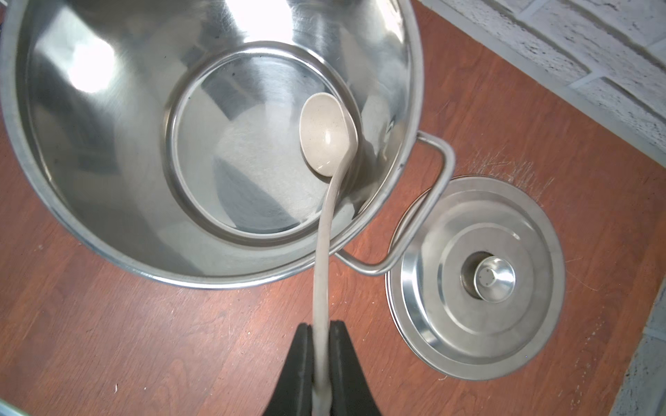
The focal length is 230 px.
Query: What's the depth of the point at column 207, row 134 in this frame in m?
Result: 0.302 m
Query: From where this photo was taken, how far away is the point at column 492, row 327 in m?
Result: 0.316 m
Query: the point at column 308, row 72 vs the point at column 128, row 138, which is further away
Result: The point at column 308, row 72
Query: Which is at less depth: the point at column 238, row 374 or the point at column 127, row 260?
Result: The point at column 127, row 260
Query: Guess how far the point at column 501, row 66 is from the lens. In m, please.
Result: 0.347 m
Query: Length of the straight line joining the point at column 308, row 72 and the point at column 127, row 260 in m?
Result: 0.276 m
